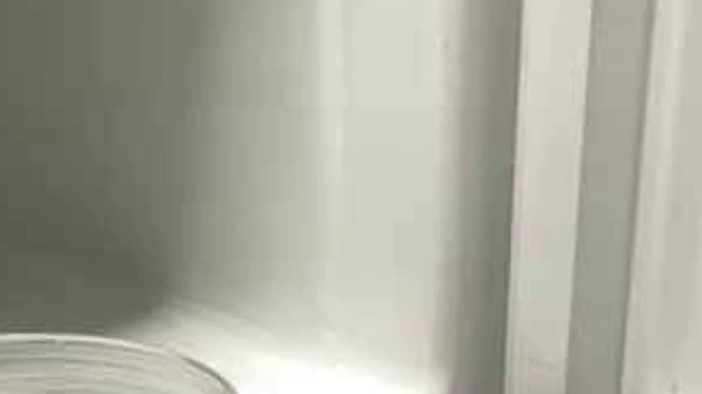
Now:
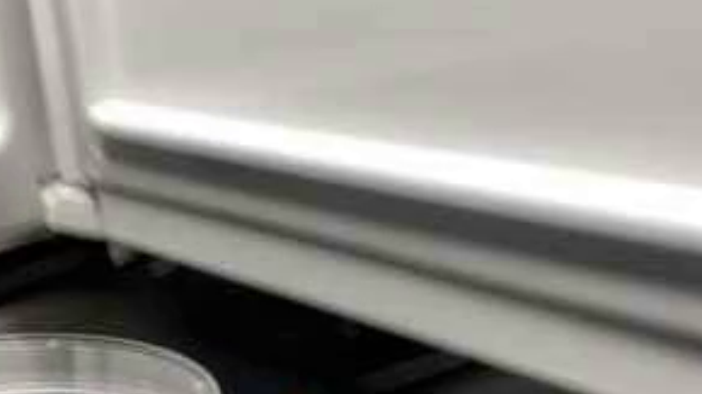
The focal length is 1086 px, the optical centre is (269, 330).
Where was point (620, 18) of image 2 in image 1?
out of view
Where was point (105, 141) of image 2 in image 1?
out of view
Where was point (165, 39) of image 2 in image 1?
out of view
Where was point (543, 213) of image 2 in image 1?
out of view
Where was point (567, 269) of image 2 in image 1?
out of view
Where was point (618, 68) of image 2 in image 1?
out of view
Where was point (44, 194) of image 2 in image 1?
out of view
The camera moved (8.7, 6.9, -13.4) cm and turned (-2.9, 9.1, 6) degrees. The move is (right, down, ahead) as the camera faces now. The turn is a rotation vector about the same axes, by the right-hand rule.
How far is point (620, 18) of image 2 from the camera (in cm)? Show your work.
Match in image 1: out of view, so can't triangulate
Estimated depth ≈ 19.7 cm
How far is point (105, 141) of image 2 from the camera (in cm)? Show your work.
Match in image 1: out of view, so can't triangulate
Estimated depth ≈ 33.9 cm
